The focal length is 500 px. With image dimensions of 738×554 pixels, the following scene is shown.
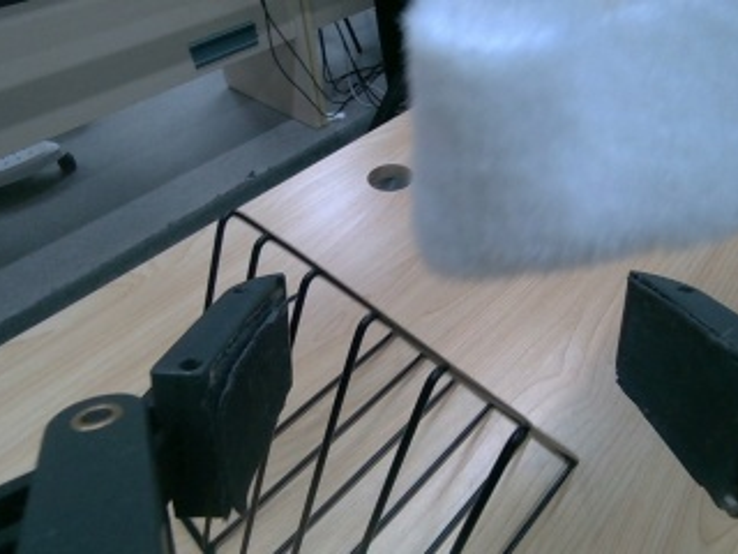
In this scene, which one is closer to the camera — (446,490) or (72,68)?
(446,490)

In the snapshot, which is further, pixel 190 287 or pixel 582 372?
pixel 190 287

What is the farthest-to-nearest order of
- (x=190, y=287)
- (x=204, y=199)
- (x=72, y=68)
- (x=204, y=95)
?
(x=204, y=95) > (x=204, y=199) > (x=72, y=68) > (x=190, y=287)

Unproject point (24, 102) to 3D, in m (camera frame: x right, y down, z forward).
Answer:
(-0.771, -0.391, 1.169)

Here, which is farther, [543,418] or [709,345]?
[543,418]

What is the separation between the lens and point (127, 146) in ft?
5.935

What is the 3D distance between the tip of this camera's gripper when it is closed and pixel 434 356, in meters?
0.248

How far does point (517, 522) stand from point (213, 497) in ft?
0.889

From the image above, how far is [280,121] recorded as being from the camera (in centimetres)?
185.1

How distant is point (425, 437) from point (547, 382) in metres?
0.097

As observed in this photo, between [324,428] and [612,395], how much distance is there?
0.199 m

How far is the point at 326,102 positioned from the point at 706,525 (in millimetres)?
1707

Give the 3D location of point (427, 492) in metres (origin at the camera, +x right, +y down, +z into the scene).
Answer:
(0.036, 0.132, 0.304)

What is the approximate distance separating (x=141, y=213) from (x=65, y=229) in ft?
0.700

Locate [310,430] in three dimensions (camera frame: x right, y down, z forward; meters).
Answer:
(-0.039, 0.103, 0.340)

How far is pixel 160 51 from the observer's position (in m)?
1.321

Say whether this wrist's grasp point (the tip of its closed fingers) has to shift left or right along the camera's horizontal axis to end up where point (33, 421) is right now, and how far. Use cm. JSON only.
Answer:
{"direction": "left", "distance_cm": 25.3}

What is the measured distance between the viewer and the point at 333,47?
199.6 centimetres

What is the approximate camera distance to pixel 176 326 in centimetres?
41.5

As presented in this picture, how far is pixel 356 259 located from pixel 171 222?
46.52 inches

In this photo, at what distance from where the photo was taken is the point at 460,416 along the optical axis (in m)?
0.336

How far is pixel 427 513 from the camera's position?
29.6cm

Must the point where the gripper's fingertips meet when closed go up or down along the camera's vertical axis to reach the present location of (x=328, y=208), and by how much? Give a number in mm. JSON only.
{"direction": "up", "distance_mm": 76}

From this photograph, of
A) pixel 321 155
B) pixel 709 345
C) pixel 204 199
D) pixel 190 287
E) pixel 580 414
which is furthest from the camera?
pixel 321 155

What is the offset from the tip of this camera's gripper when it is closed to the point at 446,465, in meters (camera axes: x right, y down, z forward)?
(0.032, 0.112, 0.202)

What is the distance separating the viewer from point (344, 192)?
1.718 feet

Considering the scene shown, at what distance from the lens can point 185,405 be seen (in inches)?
2.46
